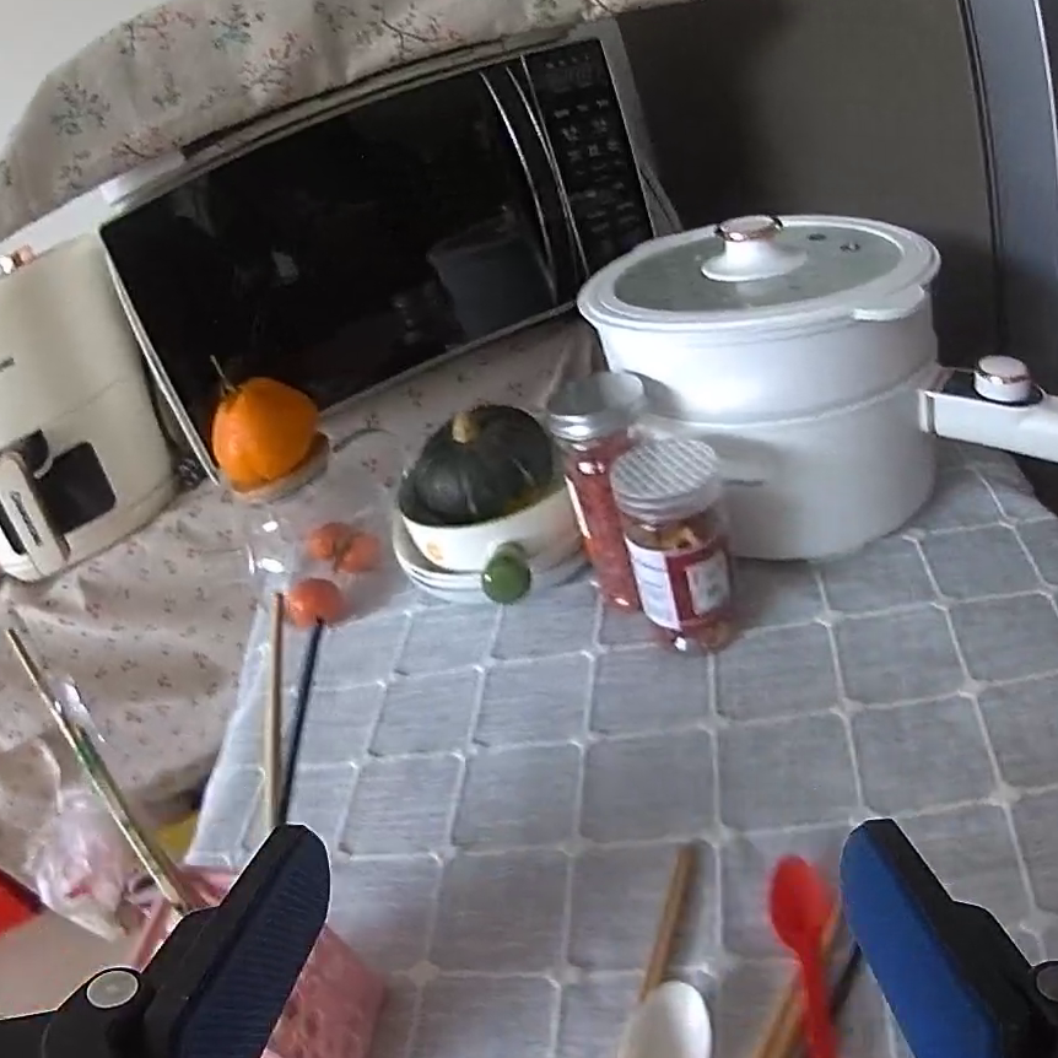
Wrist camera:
Measured in 3D, the distance from the white plastic spoon at pixel (668, 1036) to the jar at pixel (668, 489) is 0.256 meters.
Given the white electric pot at pixel (783, 344) and the white plastic spoon at pixel (668, 1036), the farther one from the lens is the white electric pot.
The jar at pixel (668, 489) measures 0.054 meters across.
The depth of the red spoon at pixel (798, 892) is 0.311 meters.
Lengthwise, the jar at pixel (668, 489) comes in at around 0.121 meters.
